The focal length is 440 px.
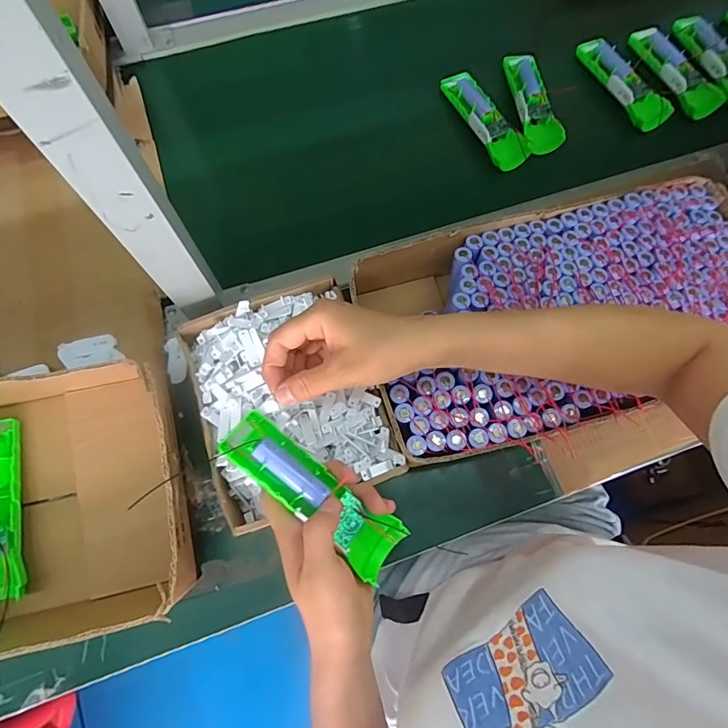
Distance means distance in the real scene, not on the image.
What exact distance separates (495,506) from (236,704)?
970 mm

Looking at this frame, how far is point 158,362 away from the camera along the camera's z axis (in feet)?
1.561

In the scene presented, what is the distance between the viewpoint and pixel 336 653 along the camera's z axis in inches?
11.72

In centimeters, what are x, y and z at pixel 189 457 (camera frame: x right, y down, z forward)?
(-18.2, 9.8, 46.2)

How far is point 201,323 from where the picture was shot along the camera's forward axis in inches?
17.23

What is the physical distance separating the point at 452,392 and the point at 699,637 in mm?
239

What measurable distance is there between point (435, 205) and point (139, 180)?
1.582 ft

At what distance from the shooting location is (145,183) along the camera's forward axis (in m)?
0.296

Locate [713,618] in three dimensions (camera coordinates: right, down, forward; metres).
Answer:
(0.168, 0.122, 0.212)

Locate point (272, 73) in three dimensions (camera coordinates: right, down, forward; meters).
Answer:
(-0.142, -0.450, 0.684)

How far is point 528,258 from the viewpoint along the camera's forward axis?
17.86 inches

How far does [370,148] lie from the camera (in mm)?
702

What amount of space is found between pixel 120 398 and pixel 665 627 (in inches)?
18.98

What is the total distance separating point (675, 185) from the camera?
47.3cm

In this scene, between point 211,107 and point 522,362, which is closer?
point 522,362

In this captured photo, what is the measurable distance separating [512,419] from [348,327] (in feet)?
0.615

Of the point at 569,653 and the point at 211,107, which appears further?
the point at 211,107

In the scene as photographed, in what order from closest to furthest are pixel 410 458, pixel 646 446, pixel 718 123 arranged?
pixel 410 458 → pixel 646 446 → pixel 718 123

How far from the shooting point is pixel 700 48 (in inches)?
23.03

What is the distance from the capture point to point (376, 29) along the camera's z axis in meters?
0.610

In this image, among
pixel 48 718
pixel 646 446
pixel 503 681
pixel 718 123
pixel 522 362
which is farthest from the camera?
pixel 48 718

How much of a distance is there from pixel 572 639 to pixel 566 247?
14.07 inches

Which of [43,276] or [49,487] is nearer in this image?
[49,487]
